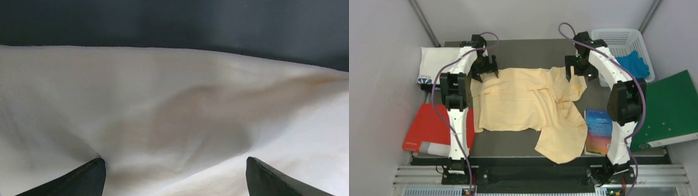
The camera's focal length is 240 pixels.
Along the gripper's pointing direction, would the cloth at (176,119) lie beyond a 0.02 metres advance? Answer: no
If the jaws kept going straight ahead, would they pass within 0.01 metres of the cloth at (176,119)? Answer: no
